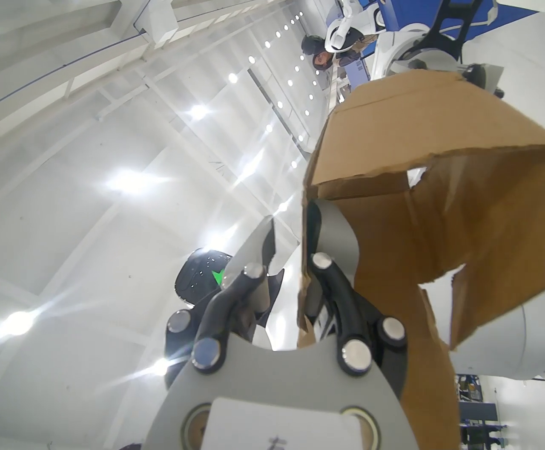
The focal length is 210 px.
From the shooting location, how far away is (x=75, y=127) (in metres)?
2.686

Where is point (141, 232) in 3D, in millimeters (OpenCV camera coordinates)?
(-2280, 253, 3224)

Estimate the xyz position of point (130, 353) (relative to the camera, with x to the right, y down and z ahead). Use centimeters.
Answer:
(-242.6, 218.6, 304.1)

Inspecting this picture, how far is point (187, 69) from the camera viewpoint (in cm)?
406.4

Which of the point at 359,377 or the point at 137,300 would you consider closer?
the point at 359,377

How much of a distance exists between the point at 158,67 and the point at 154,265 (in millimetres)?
3688

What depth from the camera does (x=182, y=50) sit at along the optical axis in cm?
399.9

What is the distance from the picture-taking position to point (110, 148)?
118.28 inches

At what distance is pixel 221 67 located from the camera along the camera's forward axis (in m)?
4.642

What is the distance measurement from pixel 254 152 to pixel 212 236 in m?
2.356

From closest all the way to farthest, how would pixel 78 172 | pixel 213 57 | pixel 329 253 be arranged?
pixel 329 253 → pixel 78 172 → pixel 213 57

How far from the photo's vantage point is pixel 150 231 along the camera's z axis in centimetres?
331.4

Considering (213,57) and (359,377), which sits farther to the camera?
(213,57)

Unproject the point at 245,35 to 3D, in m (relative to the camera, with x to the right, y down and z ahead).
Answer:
(-0.954, -4.764, 5.141)

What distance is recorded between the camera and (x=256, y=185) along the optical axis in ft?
16.509

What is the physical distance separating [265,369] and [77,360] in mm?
4373

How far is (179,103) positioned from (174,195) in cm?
189.7

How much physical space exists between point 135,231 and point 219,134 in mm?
2634

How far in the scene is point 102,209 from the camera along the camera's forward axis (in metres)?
2.889

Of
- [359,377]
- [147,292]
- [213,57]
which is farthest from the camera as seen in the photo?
[213,57]

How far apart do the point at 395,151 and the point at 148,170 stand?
13.384 feet

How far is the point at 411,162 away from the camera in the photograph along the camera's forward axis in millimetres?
80
